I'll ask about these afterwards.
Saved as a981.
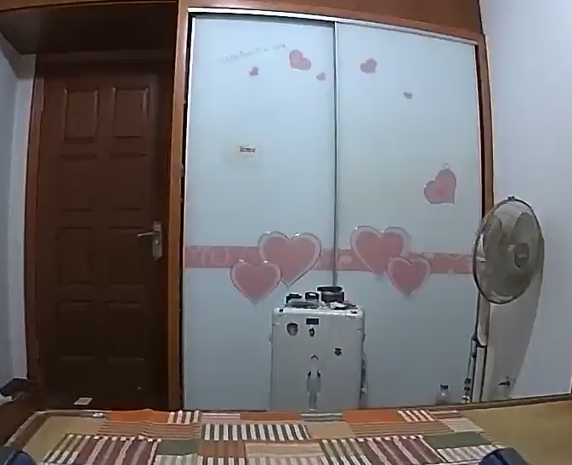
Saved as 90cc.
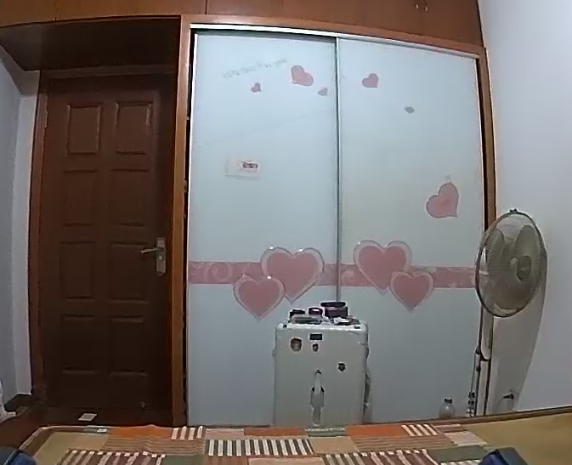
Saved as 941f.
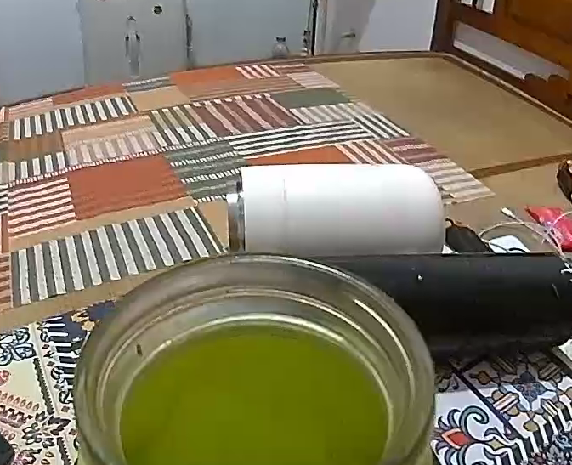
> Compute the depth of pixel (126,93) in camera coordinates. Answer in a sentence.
As far as I can tell, pixel (126,93) is 1.22m from the camera.
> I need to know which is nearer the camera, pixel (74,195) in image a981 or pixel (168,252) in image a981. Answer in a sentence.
Looking at pixel (74,195) in image a981 and pixel (168,252) in image a981, the camera sits closer to pixel (168,252) in image a981.
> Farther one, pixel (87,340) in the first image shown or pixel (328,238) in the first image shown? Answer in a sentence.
For pixel (87,340) in the first image shown versus pixel (328,238) in the first image shown, the deeper object is pixel (87,340) in the first image shown.
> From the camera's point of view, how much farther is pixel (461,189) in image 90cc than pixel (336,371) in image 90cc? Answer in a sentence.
The difference in camera distance, pixel (461,189) in image 90cc minus pixel (336,371) in image 90cc, is 0.55m.
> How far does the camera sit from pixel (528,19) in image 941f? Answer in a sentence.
The range from the camera to pixel (528,19) in image 941f is 1.36m.
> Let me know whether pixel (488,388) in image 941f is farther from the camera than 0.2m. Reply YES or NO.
YES
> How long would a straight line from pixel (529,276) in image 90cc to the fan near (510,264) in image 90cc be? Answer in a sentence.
The distance separating pixel (529,276) in image 90cc and the fan near (510,264) in image 90cc is roughly 0.11m.
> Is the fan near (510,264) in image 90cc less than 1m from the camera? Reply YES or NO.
NO
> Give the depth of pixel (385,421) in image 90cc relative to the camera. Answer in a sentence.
As far as I can tell, pixel (385,421) in image 90cc is 2.36m from the camera.
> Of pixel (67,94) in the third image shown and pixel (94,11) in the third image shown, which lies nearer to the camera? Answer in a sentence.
Between pixel (67,94) in the third image shown and pixel (94,11) in the third image shown, the one closer to the camera is pixel (67,94) in the third image shown.
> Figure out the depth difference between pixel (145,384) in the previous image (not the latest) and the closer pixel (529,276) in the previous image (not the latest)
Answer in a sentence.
Relative to pixel (529,276) in the previous image (not the latest), pixel (145,384) in the previous image (not the latest) is further back by 0.82m.
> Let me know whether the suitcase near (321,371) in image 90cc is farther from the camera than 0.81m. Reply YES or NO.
YES
